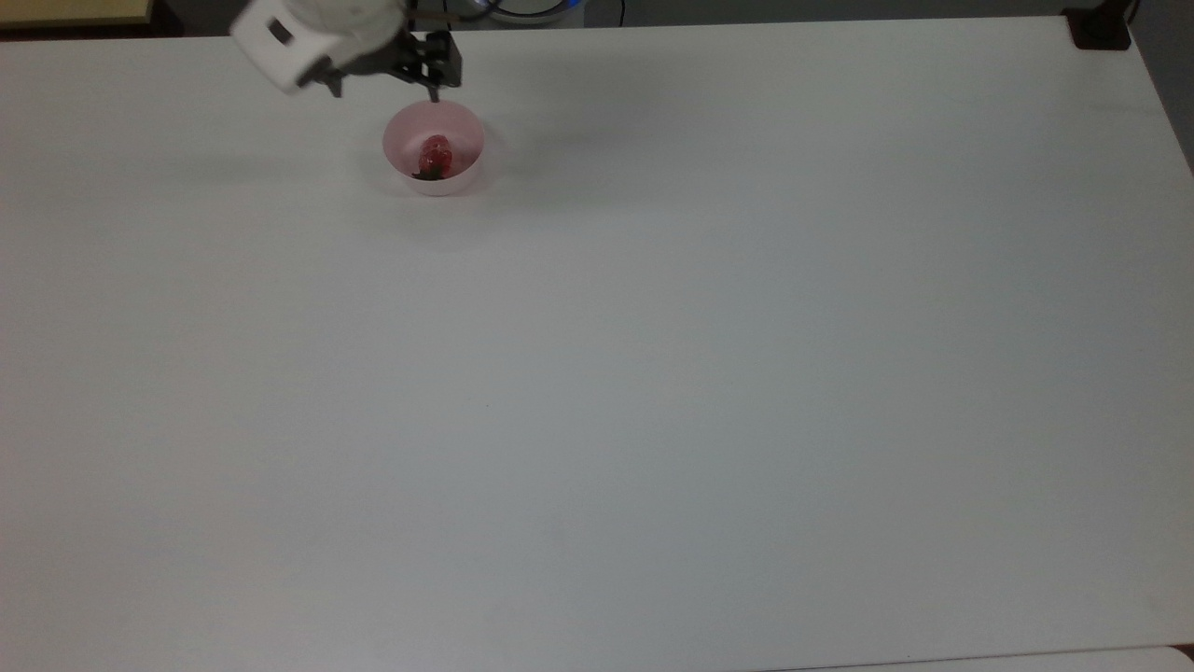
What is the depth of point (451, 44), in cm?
73.0
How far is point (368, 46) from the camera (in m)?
0.633
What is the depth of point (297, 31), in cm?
60.1
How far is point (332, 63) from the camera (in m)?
0.628
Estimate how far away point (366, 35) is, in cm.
61.6
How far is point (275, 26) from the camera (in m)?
0.604
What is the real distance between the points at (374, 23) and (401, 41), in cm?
7.3
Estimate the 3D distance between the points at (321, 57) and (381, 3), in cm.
6.0
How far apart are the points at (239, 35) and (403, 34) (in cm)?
12.8
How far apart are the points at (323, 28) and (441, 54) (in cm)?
13.3
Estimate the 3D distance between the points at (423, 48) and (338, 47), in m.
0.119
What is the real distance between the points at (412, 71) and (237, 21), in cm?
17.2
